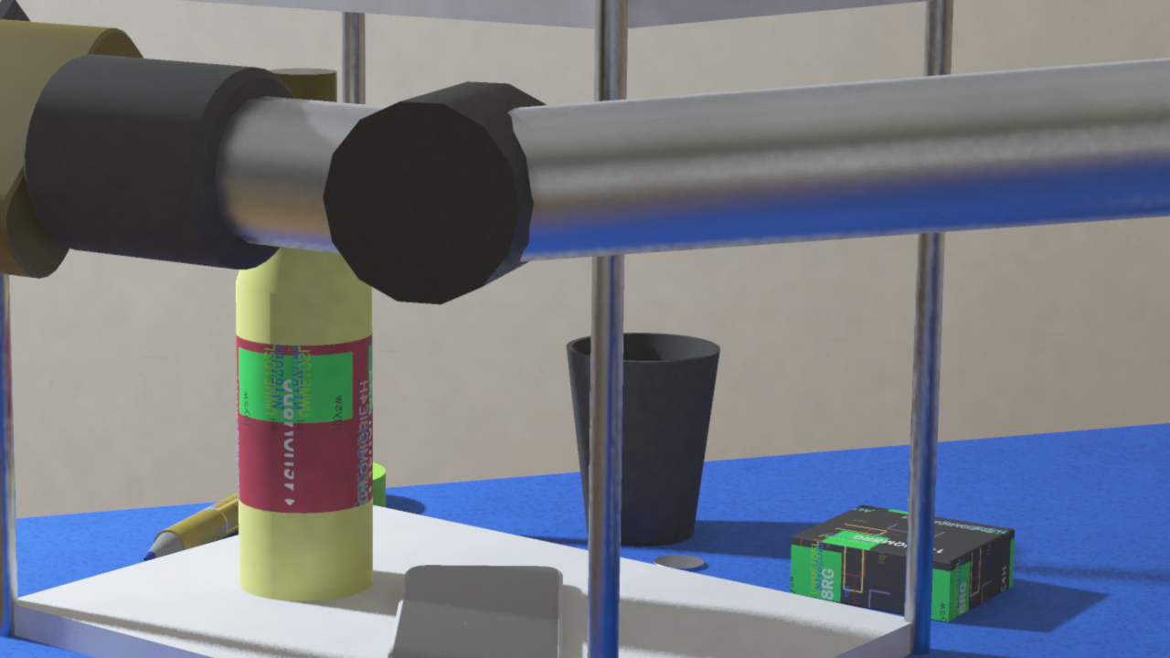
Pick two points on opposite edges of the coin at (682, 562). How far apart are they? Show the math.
True size ~ 2.4 cm
Opposite edges: (654, 562), (703, 562)
Size in the image = 703 - 654 = 49 px
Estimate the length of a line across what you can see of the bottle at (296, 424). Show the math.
True size ~ 5.9 cm
Opposite edges: (238, 424), (372, 424)
Size in the image = 372 - 238 = 134 px
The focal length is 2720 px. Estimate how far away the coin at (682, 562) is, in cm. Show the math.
Depth = focal length * true size / size in the image = 2720 * 2.4 / 49 = 133.2 cm
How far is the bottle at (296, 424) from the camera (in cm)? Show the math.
Depth = focal length * true size / size in the image = 2720 * 5.9 / 134 = 119.8 cm
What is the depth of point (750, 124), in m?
0.77
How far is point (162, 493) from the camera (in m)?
3.78
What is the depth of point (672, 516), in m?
1.35
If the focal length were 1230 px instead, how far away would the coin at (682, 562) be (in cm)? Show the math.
Depth = focal length * true size / size in the image = 1230 * 2.4 / 49 = 60.2 cm
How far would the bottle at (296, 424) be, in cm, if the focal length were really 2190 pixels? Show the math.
Depth = focal length * true size / size in the image = 2190 * 5.9 / 134 = 96.4 cm
